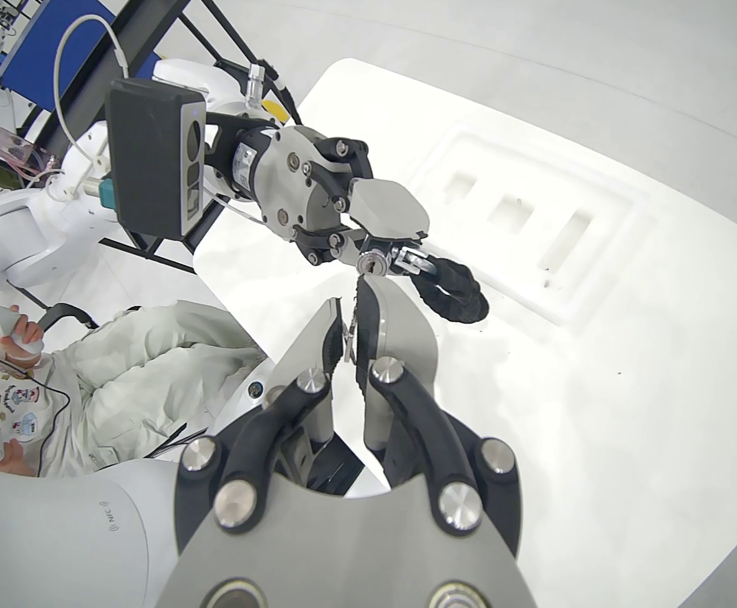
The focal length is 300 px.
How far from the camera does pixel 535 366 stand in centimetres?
42.3

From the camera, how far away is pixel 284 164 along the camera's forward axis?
7.68 inches

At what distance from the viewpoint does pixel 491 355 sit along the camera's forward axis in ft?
1.46

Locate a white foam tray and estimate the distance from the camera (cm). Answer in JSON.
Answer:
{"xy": [534, 223], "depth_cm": 42.6}

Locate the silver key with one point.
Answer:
(348,338)

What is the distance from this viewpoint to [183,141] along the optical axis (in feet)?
0.39

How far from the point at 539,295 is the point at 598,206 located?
0.496 feet

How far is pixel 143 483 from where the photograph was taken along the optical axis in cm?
37.9

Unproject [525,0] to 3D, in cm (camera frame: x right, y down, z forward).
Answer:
(61.5, -118.0, 104.2)

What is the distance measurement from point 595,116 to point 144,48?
132.8 cm

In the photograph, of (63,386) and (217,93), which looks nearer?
(217,93)

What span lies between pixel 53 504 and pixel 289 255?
467 mm

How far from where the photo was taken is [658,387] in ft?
1.22

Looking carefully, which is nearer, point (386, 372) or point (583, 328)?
point (386, 372)

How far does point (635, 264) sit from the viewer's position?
0.40m

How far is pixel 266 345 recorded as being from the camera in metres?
0.57

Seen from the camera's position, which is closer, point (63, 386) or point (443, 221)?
point (443, 221)

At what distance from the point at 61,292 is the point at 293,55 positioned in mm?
1956

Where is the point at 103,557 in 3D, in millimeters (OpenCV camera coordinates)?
(-272, 262, 275)
